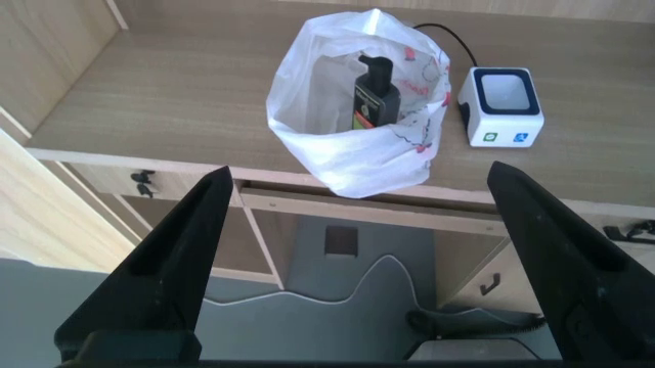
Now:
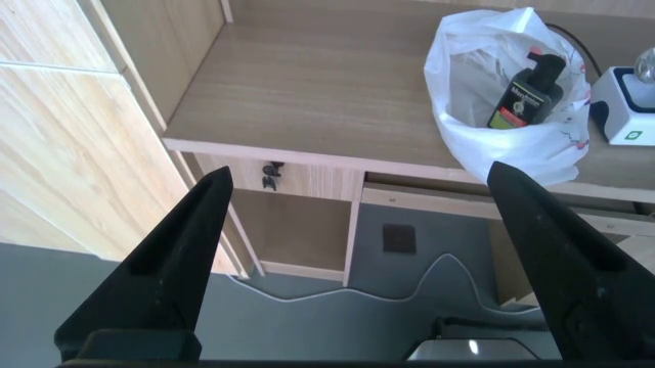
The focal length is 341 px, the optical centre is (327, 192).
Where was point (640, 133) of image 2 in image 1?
[496, 135]
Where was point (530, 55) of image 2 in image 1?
[362, 58]
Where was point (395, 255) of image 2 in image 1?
[336, 256]
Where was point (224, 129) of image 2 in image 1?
[88, 138]
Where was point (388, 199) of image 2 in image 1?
[270, 204]
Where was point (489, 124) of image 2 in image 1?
[352, 127]
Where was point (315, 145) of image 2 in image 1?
[172, 152]
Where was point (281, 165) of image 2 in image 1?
[152, 172]
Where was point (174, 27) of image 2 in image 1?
[35, 36]
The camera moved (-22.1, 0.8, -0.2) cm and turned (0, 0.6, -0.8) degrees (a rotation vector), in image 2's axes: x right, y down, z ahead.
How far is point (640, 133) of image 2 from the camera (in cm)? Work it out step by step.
Match in image 1: (496, 135)
Lens distortion: small
Without the rotation = (496, 135) rotated by (0, -0.6, 0.8) degrees = (492, 138)
Disparity in x = 492 - 640 = -148 px
Pixels from centre = 492 - 327 = 165 px
Depth = (focal length * move right - pixels from centre * move ahead) / disparity = (341 * (-22.1) - 165 * (-0.2)) / (-148) = (-7536.1 - (-33)) / (-148) = -7503.1 / (-148) = 50.7 cm
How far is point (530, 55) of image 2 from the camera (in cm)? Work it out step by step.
Match in image 1: (362, 58)
Lens distortion: small
Without the rotation = (362, 58) rotated by (0, -0.6, 0.8) degrees = (360, 59)
Disparity in x = 360 - 530 = -170 px
Pixels from centre = 360 - 327 = 33 px
Depth = (focal length * move right - pixels from centre * move ahead) / disparity = (341 * (-22.1) - 33 * (-0.2)) / (-170) = (-7536.1 - (-6.6)) / (-170) = -7529.5 / (-170) = 44.3 cm
